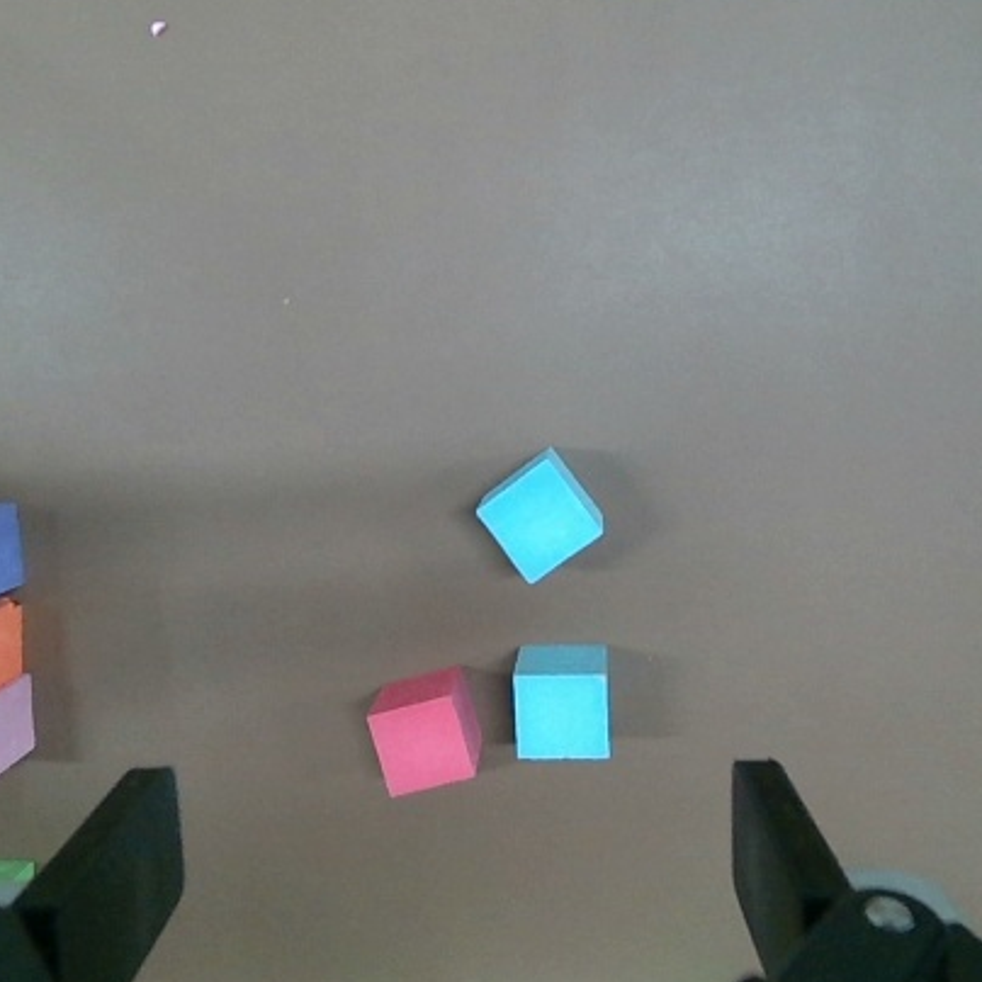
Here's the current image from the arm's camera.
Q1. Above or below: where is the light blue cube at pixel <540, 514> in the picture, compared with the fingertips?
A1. The light blue cube at pixel <540, 514> appears above the fingertips in the picture.

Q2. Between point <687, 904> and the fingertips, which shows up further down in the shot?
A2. In the shot, point <687, 904> appears further down.

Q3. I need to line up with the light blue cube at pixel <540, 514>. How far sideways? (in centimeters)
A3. The lateral move that lines the hand up with the light blue cube at pixel <540, 514> is 2.8 cm right.

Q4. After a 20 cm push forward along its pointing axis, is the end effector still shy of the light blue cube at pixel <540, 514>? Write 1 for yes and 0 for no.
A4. 1

